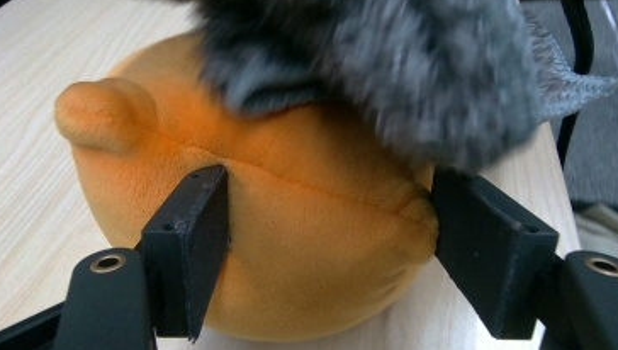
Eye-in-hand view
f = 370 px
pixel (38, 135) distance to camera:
27 cm
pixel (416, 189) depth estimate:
9 cm
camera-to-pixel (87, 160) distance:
9 cm
